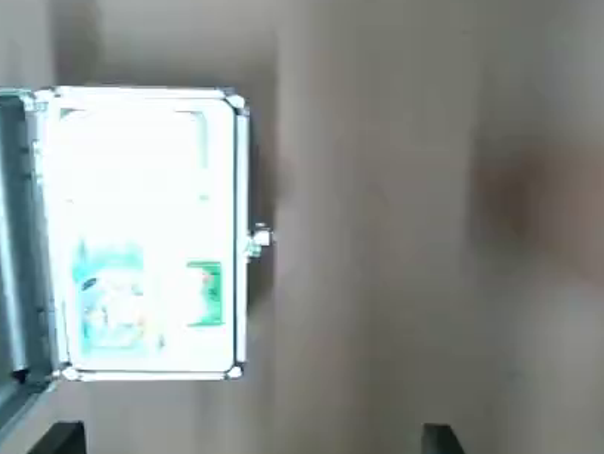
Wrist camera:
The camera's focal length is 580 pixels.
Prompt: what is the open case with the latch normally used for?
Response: storing and carrying things

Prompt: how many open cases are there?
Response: just one

Prompt: Looking at this photo, what's the depth of the silver case near (114,241)? Round it.
Response: roughly 50cm

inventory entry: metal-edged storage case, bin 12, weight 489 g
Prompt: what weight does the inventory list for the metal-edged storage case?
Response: the inventory lists its weight as 489 g.

Prompt: From this vantage point, how far off is the spot at pixel (226,388)? Round it.
Response: roughly 66cm

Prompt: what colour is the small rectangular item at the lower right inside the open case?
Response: green and white

